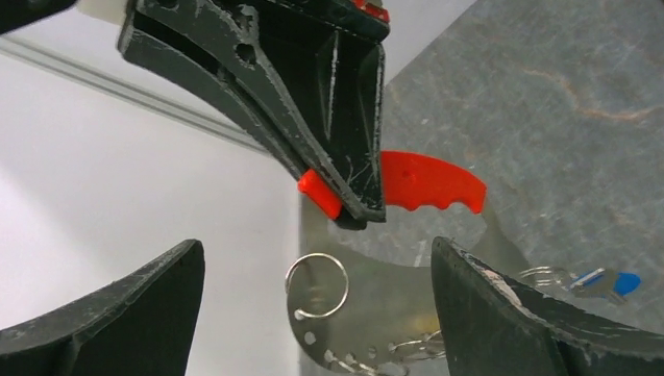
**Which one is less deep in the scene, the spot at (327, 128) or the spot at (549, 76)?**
The spot at (327, 128).

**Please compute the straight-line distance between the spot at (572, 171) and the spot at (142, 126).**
76.0 cm.

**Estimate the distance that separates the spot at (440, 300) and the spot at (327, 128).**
8.1 cm.

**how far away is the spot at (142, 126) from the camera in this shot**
89.0 cm.

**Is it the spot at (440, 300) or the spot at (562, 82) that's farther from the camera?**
The spot at (562, 82).

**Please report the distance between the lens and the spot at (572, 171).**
49.8 cm.

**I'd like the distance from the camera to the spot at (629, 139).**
46.0 cm.

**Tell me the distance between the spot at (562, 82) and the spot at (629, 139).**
11.7 cm.

